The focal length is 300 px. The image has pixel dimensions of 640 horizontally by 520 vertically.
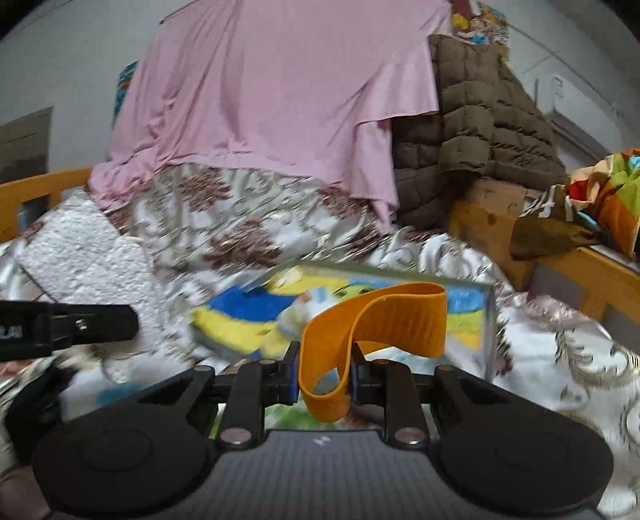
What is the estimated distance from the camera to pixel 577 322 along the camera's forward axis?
283mm

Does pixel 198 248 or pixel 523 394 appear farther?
pixel 198 248

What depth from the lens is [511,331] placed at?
300mm

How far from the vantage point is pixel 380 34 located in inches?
34.28

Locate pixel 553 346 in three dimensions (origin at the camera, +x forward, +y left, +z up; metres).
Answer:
(0.239, -0.242, -0.072)

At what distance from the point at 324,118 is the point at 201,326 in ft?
3.024

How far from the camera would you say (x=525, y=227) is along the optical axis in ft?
1.428

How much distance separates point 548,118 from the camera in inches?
39.78

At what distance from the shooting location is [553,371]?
0.222m

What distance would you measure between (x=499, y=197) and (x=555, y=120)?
3.549ft

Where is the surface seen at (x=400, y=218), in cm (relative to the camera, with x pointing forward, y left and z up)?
(79.5, -21.3, 16.6)

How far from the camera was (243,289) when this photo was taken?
0.435 metres

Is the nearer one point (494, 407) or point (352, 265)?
point (494, 407)

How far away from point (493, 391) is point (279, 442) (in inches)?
2.48

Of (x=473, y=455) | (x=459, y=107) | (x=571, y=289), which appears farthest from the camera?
(x=459, y=107)

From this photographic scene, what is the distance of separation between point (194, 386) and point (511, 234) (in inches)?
22.74

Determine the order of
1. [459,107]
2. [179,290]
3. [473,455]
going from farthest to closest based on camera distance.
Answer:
[459,107]
[179,290]
[473,455]

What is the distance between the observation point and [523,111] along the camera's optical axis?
640mm

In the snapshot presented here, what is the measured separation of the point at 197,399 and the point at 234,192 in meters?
0.715

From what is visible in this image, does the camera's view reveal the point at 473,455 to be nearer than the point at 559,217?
Yes

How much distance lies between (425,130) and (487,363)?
68.1 centimetres

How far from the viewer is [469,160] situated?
57.0cm

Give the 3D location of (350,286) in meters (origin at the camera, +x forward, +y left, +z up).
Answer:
(0.479, -0.043, -0.013)
